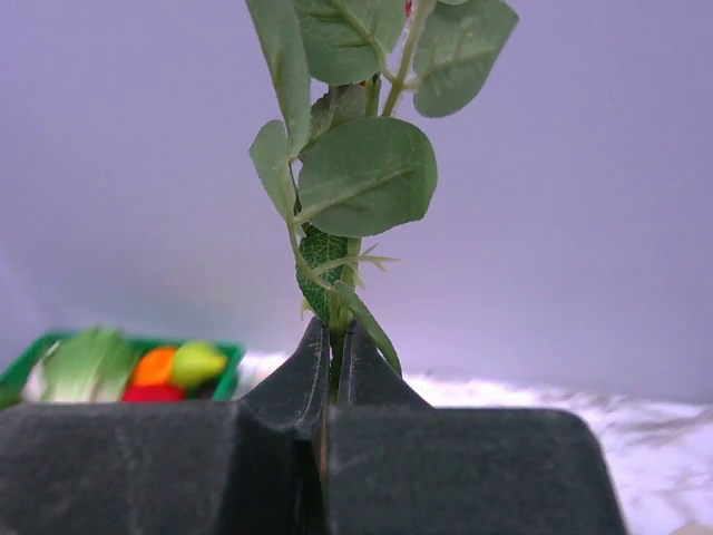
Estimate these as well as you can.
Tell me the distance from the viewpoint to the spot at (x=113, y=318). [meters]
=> 0.792 meters
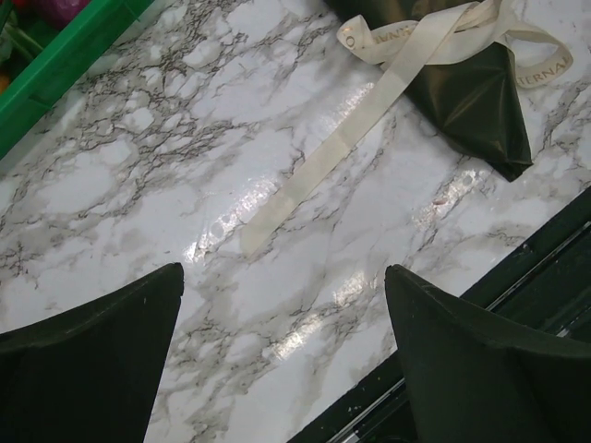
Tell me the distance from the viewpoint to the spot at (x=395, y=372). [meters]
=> 0.387 meters
